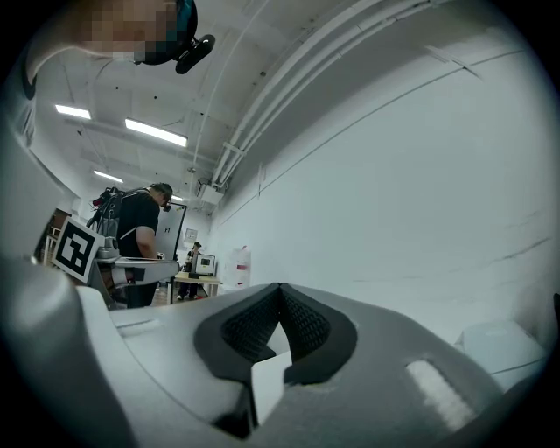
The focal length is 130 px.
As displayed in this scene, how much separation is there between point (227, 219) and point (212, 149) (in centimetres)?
164.6

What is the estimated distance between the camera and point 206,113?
133.9cm

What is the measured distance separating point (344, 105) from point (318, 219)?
42.75 inches

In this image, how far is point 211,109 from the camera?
1.751 m

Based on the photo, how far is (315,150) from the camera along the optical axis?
1.080 m

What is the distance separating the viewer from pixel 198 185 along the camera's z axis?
2.999 metres

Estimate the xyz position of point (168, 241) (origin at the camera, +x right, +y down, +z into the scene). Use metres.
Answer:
(-1.205, 0.216, 1.161)

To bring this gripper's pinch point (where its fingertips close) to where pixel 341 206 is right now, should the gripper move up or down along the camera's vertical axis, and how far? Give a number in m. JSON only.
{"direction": "up", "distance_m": 0.140}

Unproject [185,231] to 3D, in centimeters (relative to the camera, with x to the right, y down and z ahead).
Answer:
(-376.6, 41.2, 453.6)

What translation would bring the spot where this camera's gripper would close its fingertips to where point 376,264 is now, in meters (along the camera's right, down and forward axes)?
(0.464, 0.157, 0.432)

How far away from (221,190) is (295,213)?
9.095 feet

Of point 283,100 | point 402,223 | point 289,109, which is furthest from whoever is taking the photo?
point 289,109

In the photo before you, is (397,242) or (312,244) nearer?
(397,242)

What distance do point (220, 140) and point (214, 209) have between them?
2.966 m

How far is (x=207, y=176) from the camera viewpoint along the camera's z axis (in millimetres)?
3209

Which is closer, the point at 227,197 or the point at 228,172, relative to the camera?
the point at 228,172

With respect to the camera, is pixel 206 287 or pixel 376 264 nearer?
pixel 376 264

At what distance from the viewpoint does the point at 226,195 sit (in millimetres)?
3658

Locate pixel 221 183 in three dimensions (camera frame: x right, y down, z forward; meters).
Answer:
(-1.271, -0.809, 2.651)

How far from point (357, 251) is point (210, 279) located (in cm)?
257.3

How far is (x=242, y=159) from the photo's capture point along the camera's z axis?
126.43 inches

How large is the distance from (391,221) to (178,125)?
3520 mm

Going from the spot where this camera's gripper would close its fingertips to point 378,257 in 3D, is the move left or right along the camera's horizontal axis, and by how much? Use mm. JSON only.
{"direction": "right", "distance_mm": 473}

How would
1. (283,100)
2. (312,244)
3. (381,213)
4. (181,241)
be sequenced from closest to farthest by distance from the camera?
(381,213), (312,244), (283,100), (181,241)

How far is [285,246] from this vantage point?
3.621ft

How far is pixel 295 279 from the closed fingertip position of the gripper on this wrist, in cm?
90.7

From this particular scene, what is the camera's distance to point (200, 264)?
2.496 meters
